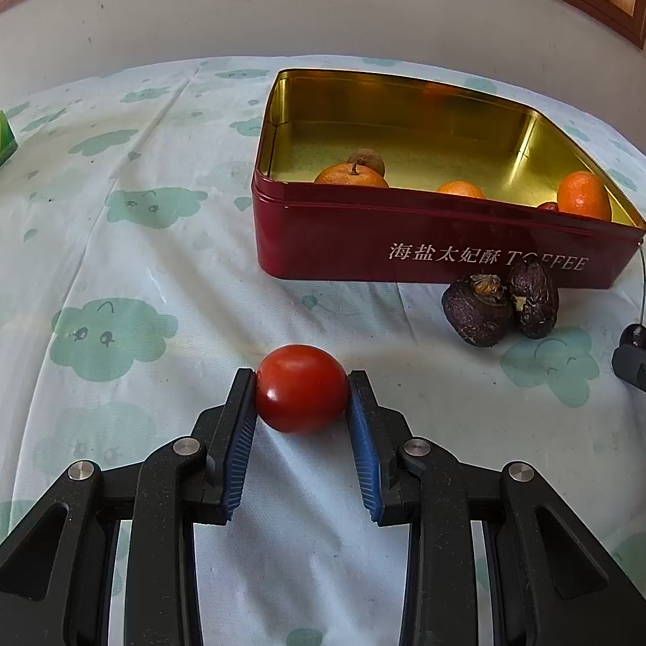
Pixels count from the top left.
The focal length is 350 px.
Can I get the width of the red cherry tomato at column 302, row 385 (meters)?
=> 0.028 meters
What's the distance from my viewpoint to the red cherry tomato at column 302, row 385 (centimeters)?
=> 10.0 centimeters
